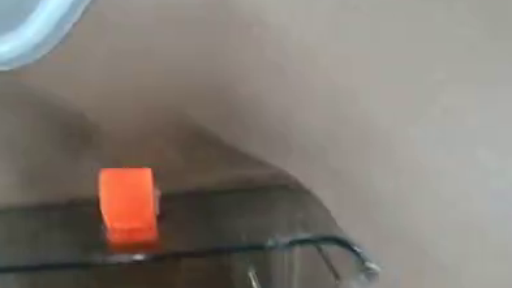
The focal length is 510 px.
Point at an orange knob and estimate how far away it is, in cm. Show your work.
Pixel: (127, 203)
Edge pixels: (127, 168), (131, 248)
Size in pixels = √((131 - 127)² + (248 - 168)²) = 80 px
Actual size ≈ 2.3 cm
Depth = focal length · actual size / size in pixels = 510 · 2.3 / 80 = 14.7 cm
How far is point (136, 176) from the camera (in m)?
0.138
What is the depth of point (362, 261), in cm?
18.9
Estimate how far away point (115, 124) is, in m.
0.161
